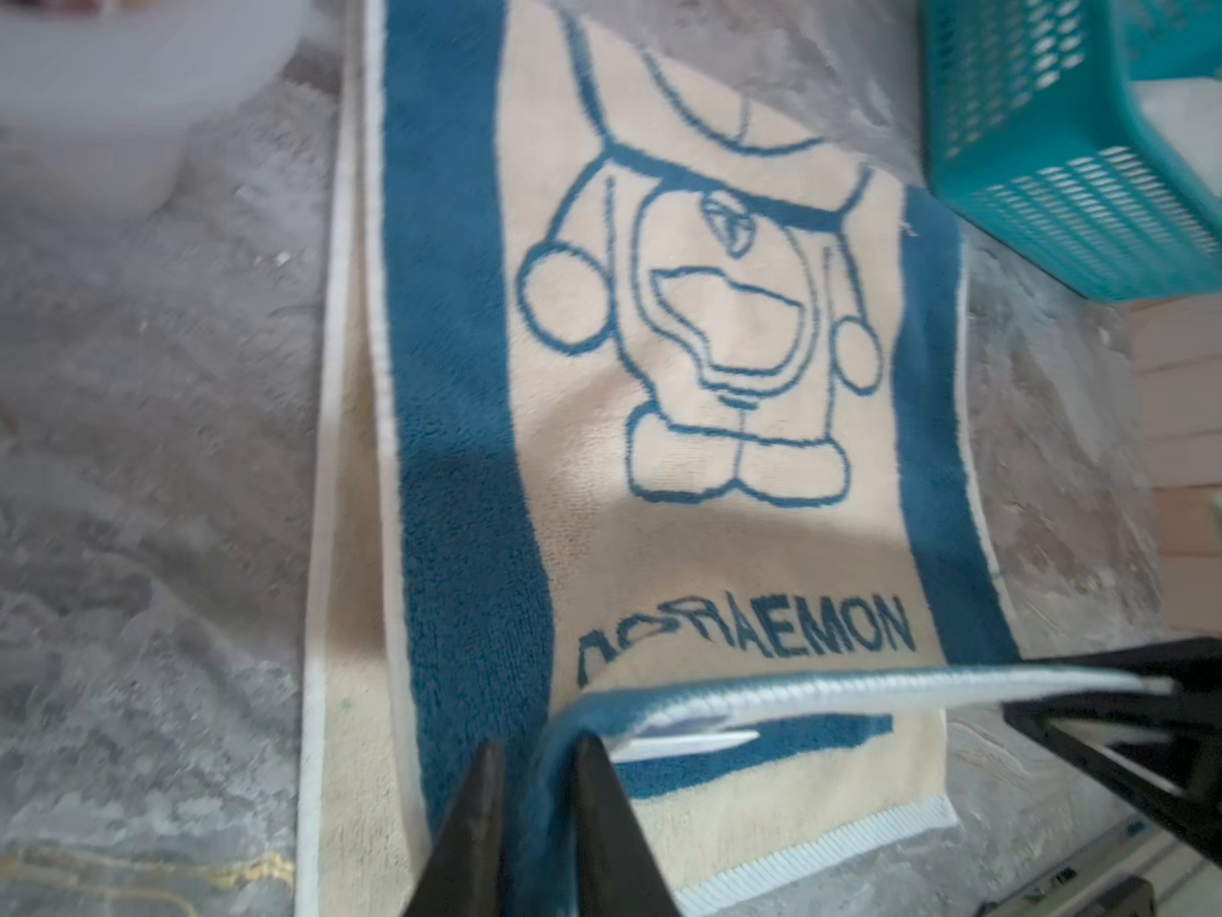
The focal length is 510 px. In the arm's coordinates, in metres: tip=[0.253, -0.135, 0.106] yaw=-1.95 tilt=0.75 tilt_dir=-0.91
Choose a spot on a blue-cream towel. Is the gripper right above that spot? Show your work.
Blue-cream towel: pixel (663, 297)
Spot straight below the gripper: (534, 769)
Error right in the picture ≈ 0.100 m
Error up in the picture ≈ 0.143 m
Picture right, in the arm's axes = (cos(yaw), sin(yaw)) = (cos(-1.95), sin(-1.95)) = (-0.370, -0.929)
Picture up, in the arm's axes = (-sin(yaw), cos(yaw)) = (0.929, -0.370)
Move = error right × picture right + error up × picture up = 0.100 × (-0.370, -0.929) + 0.143 × (0.929, -0.370) = (0.096, -0.146) m
Goal = tip + move = (0.253, -0.135) + (0.096, -0.146) = (0.349, -0.281) m
Distance to move = √(0.096² + (-0.146)²) = 0.175 m
Lined up (within 0.02 m)? 0.175 ≥ 0.02, so no
